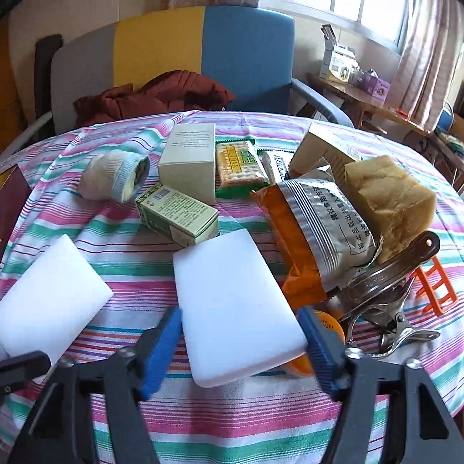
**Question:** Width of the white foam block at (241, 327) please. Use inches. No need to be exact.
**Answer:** I'd say 2 in.

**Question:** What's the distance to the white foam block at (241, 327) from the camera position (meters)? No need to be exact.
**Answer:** 0.10 m from the camera.

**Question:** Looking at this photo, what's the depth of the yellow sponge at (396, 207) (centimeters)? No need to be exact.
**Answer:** Roughly 12 cm from the viewpoint.

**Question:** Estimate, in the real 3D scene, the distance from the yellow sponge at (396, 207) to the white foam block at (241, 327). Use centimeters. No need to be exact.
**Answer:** Looks like 13 cm.

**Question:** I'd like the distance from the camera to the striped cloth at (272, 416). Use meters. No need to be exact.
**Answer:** Around 0.11 m.

